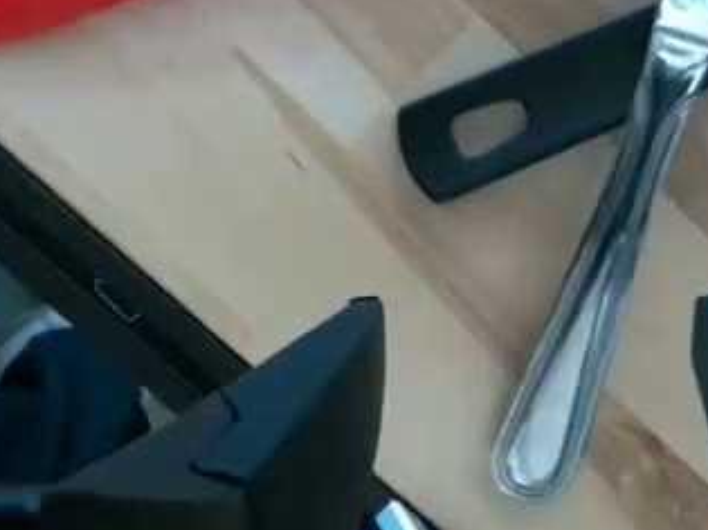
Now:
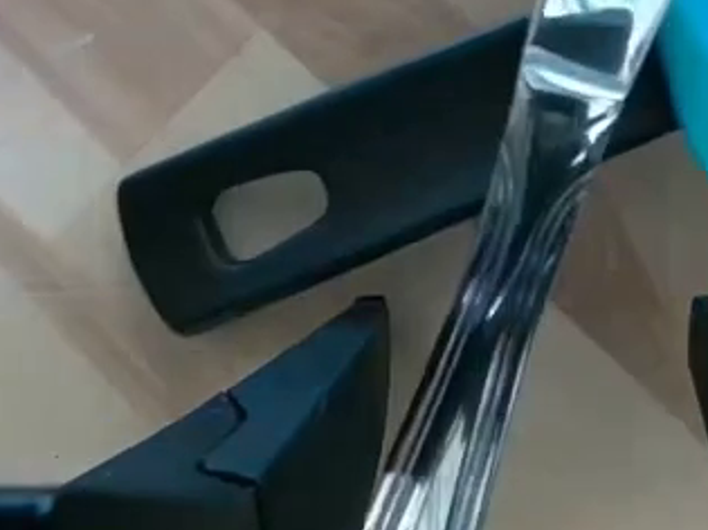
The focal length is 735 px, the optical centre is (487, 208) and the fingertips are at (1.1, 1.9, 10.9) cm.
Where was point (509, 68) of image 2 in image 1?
[644, 36]
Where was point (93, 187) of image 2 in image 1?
[375, 114]
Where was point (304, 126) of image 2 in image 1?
[513, 73]
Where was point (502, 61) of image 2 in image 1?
[639, 32]
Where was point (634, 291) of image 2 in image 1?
out of view
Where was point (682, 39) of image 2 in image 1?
out of view
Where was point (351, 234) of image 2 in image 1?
[541, 139]
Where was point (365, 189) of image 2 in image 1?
[550, 111]
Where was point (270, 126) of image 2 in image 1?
[491, 73]
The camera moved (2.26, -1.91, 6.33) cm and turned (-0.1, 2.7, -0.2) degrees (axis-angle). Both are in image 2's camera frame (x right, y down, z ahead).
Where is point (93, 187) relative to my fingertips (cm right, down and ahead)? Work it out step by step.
Match in image 1: (375, 114)
Lens distortion: small
Without the rotation = (375, 114) rotated by (0.1, -2.7, 0.2) degrees = (340, 111)
Parallax in x = 340 − 93 = 247 px
Pixels from centre = 340 − 487 = -147 px
Depth = (focal length × move right − pixels from centre × move ahead) ÷ parallax = (735 × 2.26 − (-147) × 6.33) ÷ 247 = (1661.1 − (-930.51)) ÷ 247 = 2591.61 ÷ 247 = 10.5 cm
Right of the camera = (x − centre x) × depth ÷ focal length = (93 − 487) × 10.5 ÷ 735 = -5.6 cm
Down from the camera = (y − centre y) × depth ÷ focal length = (187 − 208) × 10.5 ÷ 735 = -0.3 cm
Offset = (right, down, depth) − fingertips = (-5.6, -0.3, 10.5) − (1.1, 1.9, 10.9) = (-6.7, -2.2, -0.4) cm
Between the fingers? no
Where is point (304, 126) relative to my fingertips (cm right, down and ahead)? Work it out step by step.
Match in image 1: (513, 73)
Lens distortion: small
Without the rotation = (513, 73) rotated by (0.1, -2.7, 0.2) degrees = (479, 72)
Parallax in x = 479 − 304 = 175 px
Pixels from centre = 479 − 487 = -8 px
Depth = (focal length × move right − pixels from centre × move ahead) ÷ parallax = (735 × 2.26 − (-8) × 6.33) ÷ 175 = (1661.1 − (-50.64)) ÷ 175 = 1711.74 ÷ 175 = 9.8 cm
Right of the camera = (x − centre x) × depth ÷ focal length = (304 − 487) × 9.8 ÷ 735 = -2.4 cm
Down from the camera = (y − centre y) × depth ÷ focal length = (126 − 208) × 9.8 ÷ 735 = -1.1 cm
Offset = (right, down, depth) − fingertips = (-2.4, -1.1, 9.8) − (1.1, 1.9, 10.9) = (-3.5, -3.0, -1.1) cm
Between the fingers? no
